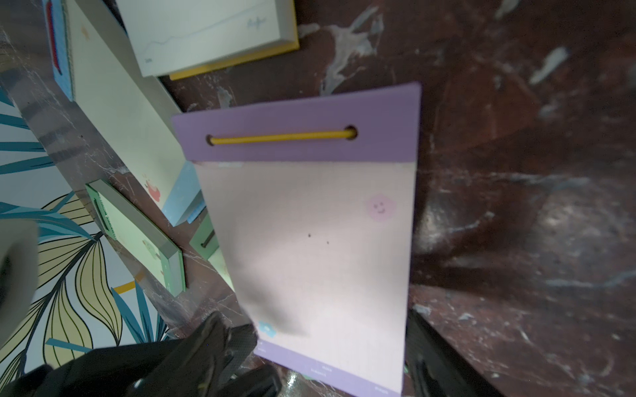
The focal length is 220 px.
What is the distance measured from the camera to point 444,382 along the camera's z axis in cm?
6.7

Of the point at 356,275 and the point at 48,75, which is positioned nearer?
the point at 356,275

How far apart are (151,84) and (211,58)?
0.214 ft

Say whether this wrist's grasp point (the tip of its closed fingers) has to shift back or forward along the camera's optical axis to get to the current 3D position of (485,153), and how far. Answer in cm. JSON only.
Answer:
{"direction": "back", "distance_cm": 2.3}

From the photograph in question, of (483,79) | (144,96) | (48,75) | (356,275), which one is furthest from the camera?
(48,75)

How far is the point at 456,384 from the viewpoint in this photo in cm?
6.2

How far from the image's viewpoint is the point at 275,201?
91 millimetres

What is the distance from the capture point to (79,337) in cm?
43.6

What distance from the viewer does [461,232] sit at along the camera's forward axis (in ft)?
0.283

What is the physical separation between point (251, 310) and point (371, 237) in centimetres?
9.0

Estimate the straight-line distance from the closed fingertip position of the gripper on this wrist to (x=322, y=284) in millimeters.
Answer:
15

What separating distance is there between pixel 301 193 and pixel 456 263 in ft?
0.228

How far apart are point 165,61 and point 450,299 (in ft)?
0.555

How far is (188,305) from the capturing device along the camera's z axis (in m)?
0.337

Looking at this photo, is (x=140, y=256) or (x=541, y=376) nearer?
(x=541, y=376)

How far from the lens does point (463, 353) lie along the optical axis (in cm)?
11.0

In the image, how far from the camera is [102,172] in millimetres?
276

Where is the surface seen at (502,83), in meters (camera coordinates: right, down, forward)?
(0.054, -0.029, 0.063)

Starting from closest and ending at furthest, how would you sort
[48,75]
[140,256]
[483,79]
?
[483,79], [48,75], [140,256]

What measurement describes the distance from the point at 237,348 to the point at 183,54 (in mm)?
147

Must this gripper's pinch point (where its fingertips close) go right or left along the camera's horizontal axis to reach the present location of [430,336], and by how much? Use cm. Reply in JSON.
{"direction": "right", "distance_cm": 4.0}

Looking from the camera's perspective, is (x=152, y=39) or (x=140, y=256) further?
(x=140, y=256)

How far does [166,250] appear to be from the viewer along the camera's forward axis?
9.60 inches

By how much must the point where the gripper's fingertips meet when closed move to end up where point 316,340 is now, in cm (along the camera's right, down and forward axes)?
(0.1, 2.0, 2.1)

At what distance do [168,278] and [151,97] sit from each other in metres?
0.218

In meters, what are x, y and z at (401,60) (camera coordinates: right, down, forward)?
(0.029, -0.041, 0.072)

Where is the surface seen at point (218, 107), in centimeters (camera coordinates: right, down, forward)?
(-5.3, -4.5, 12.4)
